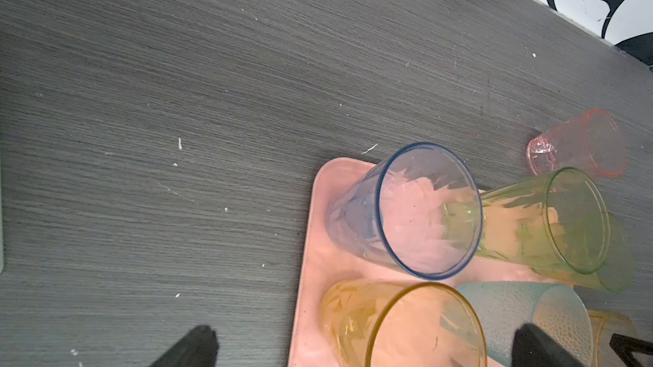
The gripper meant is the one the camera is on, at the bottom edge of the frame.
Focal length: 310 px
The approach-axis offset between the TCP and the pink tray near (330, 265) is 0.17 m.
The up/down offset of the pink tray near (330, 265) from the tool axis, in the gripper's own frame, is 0.13 m down.
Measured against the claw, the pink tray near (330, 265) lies left.
